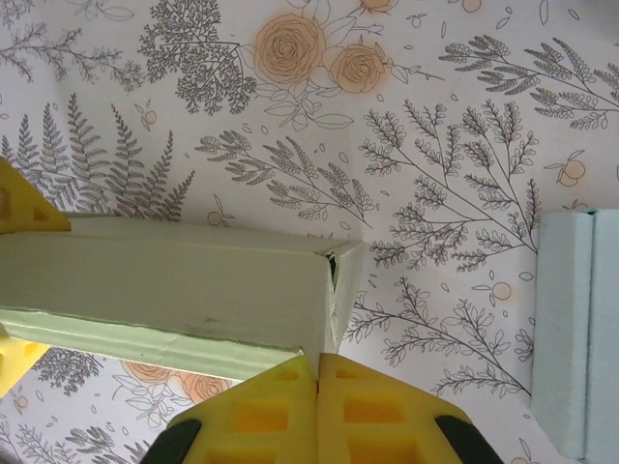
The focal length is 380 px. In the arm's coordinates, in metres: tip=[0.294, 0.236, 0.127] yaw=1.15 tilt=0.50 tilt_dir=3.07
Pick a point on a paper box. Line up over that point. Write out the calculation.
Paper box: pixel (226, 304)
Going straight down, the gripper lands at: (351, 304)
Offset right in the image ≈ -0.019 m
Offset up in the image ≈ 0.019 m
Image right, in the arm's axes = (cos(yaw), sin(yaw)) = (cos(1.15), sin(1.15)) = (0.408, 0.913)
Image up, in the arm's axes = (-sin(yaw), cos(yaw)) = (-0.913, 0.408)
Move = offset right × image right + offset up × image up = -0.019 × (0.408, 0.913) + 0.019 × (-0.913, 0.408) = (-0.025, -0.010) m
Target = tip + move = (0.294, 0.236) + (-0.025, -0.010) = (0.269, 0.226) m
Length of the move = √((-0.025)² + (-0.010)²) = 0.027 m
Lined up to begin with (within 0.02 m)? 0.027 ≥ 0.02, so no
